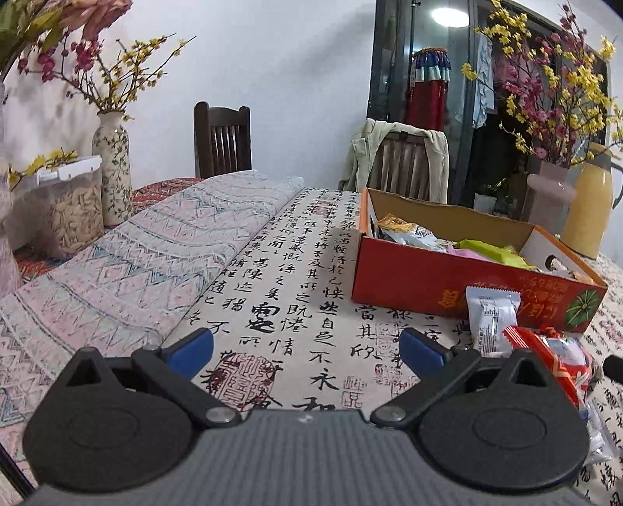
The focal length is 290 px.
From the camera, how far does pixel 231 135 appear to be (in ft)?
3.462

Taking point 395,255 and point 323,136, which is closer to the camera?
point 395,255

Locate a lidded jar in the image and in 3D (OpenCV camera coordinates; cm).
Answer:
[66, 206], at (-31.3, -6.7, 27.8)

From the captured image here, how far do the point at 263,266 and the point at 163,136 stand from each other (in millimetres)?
584

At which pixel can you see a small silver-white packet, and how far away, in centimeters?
(493,315), 21.7 centimeters

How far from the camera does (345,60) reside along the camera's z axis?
5.292 feet

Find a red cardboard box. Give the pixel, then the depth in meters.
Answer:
(409, 276), 0.255 meters

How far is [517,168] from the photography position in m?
2.864

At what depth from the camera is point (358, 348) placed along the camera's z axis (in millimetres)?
225

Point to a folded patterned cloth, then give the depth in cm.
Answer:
(136, 265), 29.6 cm

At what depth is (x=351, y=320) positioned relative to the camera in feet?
0.846

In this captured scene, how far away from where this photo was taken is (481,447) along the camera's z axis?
0.137 ft

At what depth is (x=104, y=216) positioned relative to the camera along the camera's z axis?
39.5cm

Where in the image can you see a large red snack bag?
[553,362]

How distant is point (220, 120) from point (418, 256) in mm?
950

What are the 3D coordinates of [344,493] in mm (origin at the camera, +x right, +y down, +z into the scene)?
(6, 40, 37)

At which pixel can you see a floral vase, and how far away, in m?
(113, 175), 0.380 m

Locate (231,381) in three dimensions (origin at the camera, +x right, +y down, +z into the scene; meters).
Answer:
(-0.052, 0.085, 0.183)

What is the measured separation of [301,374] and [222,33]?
112.2 cm

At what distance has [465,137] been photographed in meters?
1.839

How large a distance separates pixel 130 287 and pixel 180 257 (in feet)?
0.261

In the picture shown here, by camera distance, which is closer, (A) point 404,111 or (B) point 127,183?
(B) point 127,183
